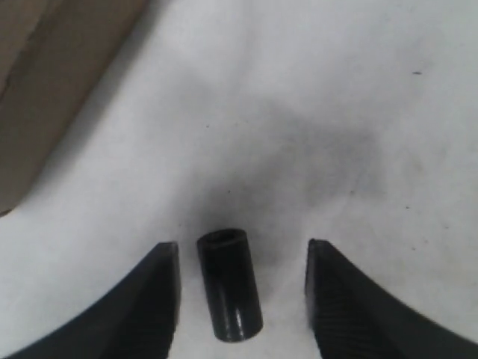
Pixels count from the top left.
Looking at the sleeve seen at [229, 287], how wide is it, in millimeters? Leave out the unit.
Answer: 17
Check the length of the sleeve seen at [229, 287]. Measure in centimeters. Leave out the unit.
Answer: 3.6
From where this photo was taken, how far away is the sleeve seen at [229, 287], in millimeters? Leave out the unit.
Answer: 119
